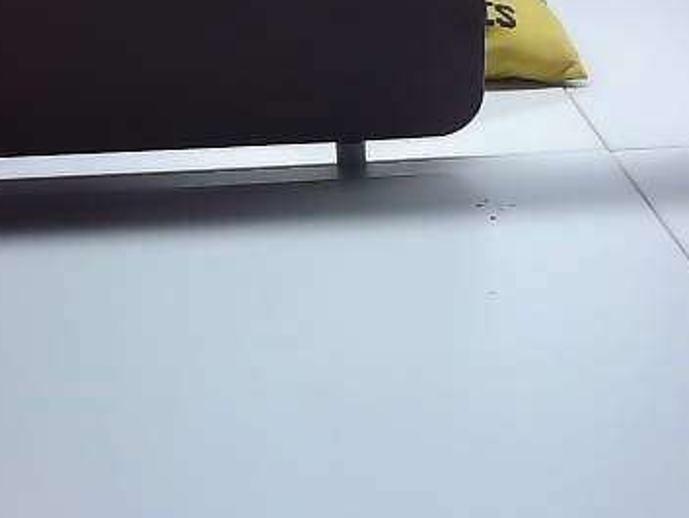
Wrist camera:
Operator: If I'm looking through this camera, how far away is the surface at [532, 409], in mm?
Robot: ~391 mm
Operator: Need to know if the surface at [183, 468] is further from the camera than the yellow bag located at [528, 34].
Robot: nope
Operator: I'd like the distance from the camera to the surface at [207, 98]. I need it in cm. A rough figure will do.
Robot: ~65 cm
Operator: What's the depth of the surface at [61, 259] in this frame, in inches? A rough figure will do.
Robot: ~22 in
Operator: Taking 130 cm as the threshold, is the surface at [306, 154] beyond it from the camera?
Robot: nope
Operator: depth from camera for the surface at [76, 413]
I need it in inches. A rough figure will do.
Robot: ~16 in
